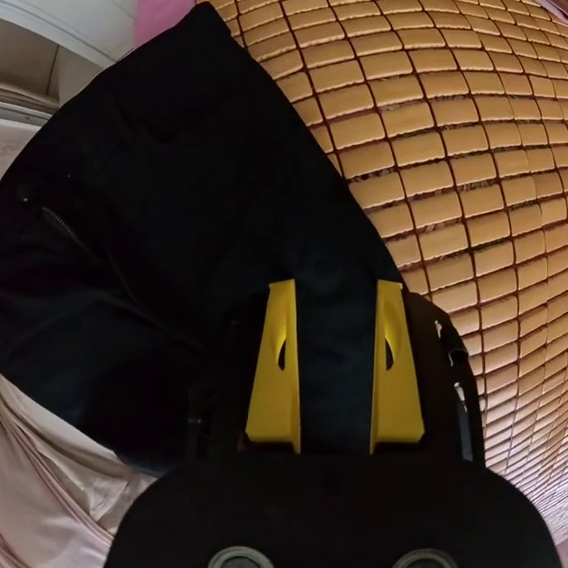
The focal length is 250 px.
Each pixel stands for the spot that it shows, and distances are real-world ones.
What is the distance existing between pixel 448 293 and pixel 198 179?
0.625 feet

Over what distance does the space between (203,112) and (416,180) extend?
15.6 centimetres

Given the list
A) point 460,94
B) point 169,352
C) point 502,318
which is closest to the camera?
point 460,94

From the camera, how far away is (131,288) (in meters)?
0.188

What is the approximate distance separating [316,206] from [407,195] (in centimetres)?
6.0

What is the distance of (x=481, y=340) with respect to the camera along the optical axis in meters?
0.151

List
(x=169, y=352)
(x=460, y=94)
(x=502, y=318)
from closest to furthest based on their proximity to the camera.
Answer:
(x=460, y=94)
(x=502, y=318)
(x=169, y=352)

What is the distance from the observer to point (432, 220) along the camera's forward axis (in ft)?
0.468

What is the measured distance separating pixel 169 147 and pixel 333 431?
0.837 feet

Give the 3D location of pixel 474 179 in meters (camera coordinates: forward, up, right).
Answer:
(0.130, 0.073, 0.127)

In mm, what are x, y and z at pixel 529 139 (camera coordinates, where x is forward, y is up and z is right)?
(112, 116, 182)

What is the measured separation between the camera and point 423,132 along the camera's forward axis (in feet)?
0.434

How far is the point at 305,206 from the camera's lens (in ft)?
0.509

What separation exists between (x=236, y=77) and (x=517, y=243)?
0.237 m

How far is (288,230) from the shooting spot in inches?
6.30

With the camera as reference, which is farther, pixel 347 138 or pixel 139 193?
pixel 139 193

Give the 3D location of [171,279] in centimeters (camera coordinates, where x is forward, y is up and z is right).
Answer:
(18.8, 0.4, -8.7)

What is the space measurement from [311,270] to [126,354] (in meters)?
0.181

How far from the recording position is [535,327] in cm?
13.9

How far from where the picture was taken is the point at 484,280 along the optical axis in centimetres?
14.2

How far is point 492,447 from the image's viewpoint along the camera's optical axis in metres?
0.168
